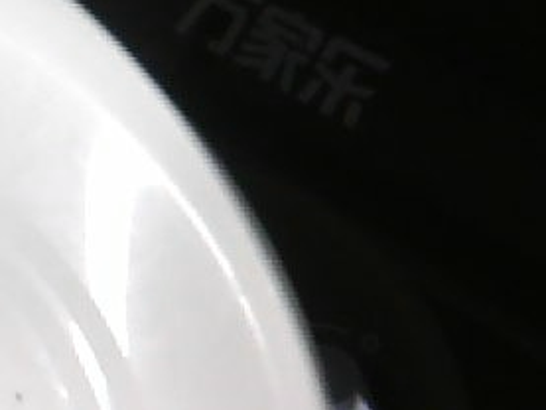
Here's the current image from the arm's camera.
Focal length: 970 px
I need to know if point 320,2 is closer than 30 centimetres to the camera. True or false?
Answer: true
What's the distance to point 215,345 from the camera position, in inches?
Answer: Around 5.0 inches.
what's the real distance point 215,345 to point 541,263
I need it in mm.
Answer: Just about 75 millimetres.
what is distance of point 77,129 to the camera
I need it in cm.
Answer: I'd estimate 12.7 centimetres.
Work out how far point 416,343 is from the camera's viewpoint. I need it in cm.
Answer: Maybe 17.7 centimetres.
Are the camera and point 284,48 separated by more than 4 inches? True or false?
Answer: true
